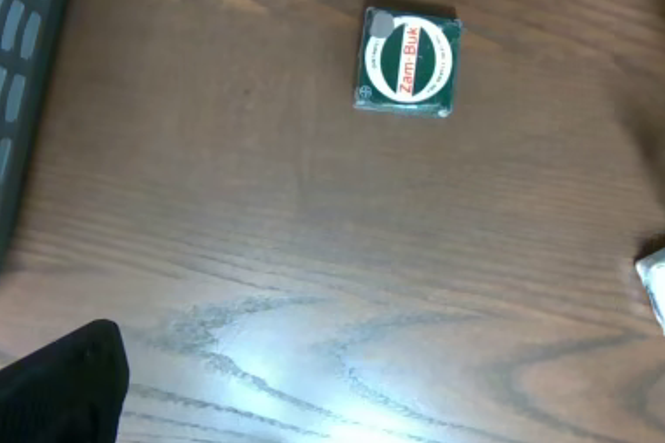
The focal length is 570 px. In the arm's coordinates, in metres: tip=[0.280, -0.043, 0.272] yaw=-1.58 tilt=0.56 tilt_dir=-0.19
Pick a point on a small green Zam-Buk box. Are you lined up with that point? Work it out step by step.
Small green Zam-Buk box: at (412, 40)
Spot straight below the gripper: (345, 246)
Gap right in the picture ≈ 0.040 m
Gap up in the picture ≈ 0.132 m
Picture right, in the arm's axes = (cos(yaw), sin(yaw)) = (cos(-1.58), sin(-1.58)) = (-0.009, -1.000)
Picture up, in the arm's axes = (-sin(yaw), cos(yaw)) = (1.000, -0.009)
Move = gap right · picture right + gap up · picture up = 0.040 · (-0.009, -1.000) + 0.132 · (1.000, -0.009) = (0.132, -0.041) m
Target = tip + move = (0.280, -0.043) + (0.132, -0.041) = (0.412, -0.084) m
Length of the move = √(0.132² + (-0.041)²) = 0.138 m
Lined up (within 0.02 m)? 0.138 ≥ 0.02, so no
